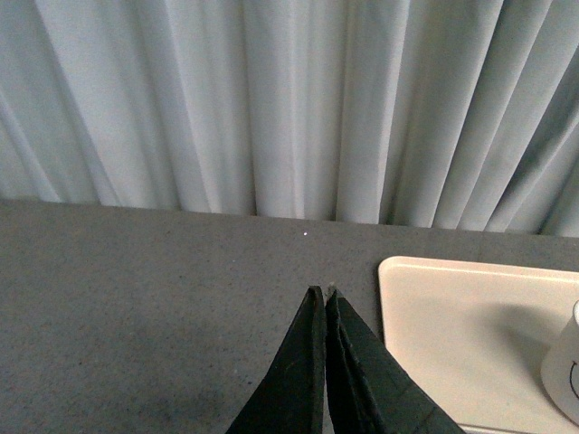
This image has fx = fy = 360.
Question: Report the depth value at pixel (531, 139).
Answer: 46.5cm

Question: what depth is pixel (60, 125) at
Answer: 54.9cm

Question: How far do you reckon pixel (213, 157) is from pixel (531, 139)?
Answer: 44.0cm

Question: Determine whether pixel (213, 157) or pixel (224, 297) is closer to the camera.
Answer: Pixel (224, 297)

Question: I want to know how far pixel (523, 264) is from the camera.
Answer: 49.5cm

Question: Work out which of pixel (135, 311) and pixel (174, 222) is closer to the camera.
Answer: Pixel (135, 311)

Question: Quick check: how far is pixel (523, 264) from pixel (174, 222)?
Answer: 52.0cm

